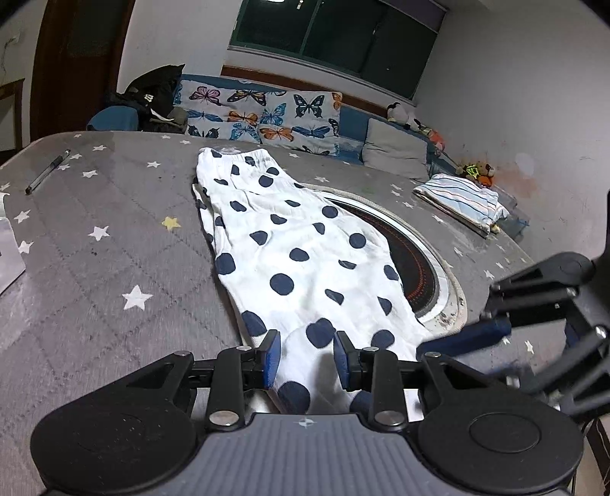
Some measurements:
Distance (point [165, 95], point [85, 182]) (cm) ... 152.2
Distance (the star-print table @ [95, 244], point [362, 319]) (cm) ... 24.4
Distance (point [329, 280], point [337, 53]) (cm) ... 290.1
